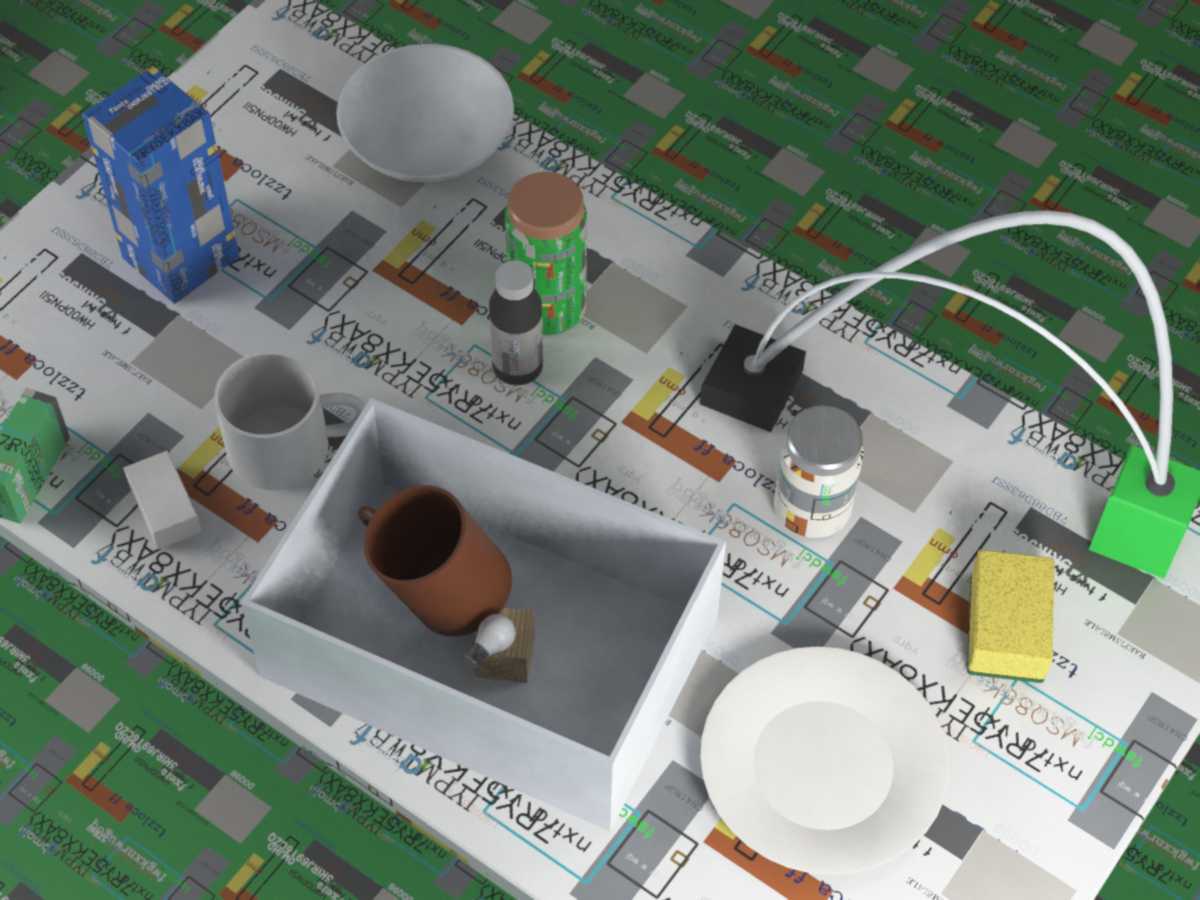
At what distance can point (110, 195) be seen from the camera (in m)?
1.859

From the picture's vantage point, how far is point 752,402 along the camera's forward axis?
1831mm

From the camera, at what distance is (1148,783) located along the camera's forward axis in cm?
168.5

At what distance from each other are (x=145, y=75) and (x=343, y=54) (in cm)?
30.6

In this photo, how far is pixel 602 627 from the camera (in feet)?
5.739

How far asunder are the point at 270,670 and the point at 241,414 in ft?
0.802

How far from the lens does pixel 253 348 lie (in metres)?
1.893

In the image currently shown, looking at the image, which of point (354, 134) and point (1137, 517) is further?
point (354, 134)

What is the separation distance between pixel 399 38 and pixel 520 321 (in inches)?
61.95

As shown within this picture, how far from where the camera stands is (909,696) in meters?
1.706

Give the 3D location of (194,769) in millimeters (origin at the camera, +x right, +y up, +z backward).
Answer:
(-482, -380, -2643)

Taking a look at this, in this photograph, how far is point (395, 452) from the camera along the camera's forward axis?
176.7 cm

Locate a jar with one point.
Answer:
(818, 471)

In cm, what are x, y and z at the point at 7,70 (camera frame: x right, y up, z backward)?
(-86.2, 55.2, -323.3)

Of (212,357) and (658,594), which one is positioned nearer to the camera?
(658,594)

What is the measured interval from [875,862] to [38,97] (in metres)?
2.040

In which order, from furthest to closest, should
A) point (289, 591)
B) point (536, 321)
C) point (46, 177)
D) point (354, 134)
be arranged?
point (46, 177) > point (354, 134) > point (536, 321) > point (289, 591)

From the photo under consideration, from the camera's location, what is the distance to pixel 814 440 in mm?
1720
